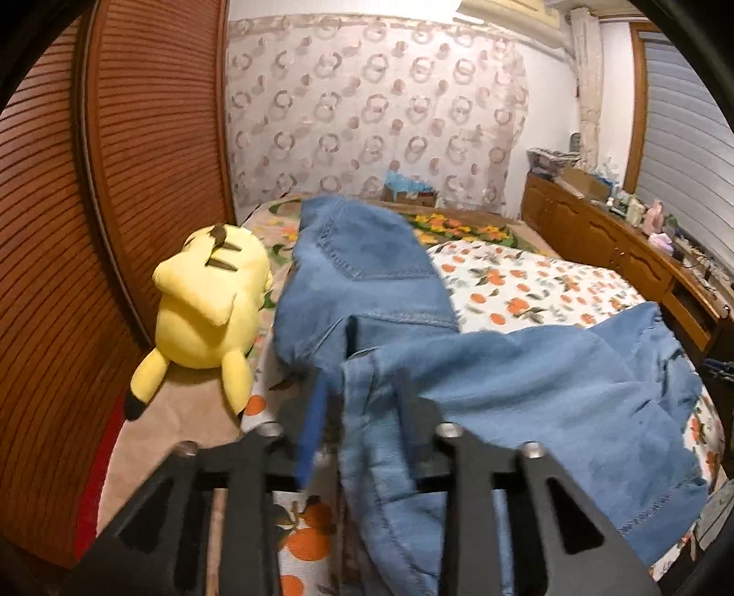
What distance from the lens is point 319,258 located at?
0.949 ft

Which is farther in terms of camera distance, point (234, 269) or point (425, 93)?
point (425, 93)

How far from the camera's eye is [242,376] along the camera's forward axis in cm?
46.6

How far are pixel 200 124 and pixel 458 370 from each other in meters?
1.063

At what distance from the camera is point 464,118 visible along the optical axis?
1561 millimetres

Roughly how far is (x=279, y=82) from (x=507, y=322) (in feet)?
6.674

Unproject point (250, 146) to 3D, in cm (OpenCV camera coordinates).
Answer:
(-79.7, -115.9, 170.1)

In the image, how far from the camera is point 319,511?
146 millimetres

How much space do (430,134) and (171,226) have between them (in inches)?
67.66

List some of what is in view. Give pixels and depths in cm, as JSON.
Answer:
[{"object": "yellow plush toy", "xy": [206, 312], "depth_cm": 43.8}]

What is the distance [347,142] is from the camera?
67.14 inches

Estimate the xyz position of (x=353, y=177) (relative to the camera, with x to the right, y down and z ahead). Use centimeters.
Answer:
(-5.6, -91.0, 185.3)

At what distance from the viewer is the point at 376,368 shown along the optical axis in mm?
138

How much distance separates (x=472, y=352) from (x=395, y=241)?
0.609 feet

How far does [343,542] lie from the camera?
0.427 feet

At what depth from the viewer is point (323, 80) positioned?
4.680 ft

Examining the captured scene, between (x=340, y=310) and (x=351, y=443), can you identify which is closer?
(x=351, y=443)

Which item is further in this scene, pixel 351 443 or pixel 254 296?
pixel 254 296
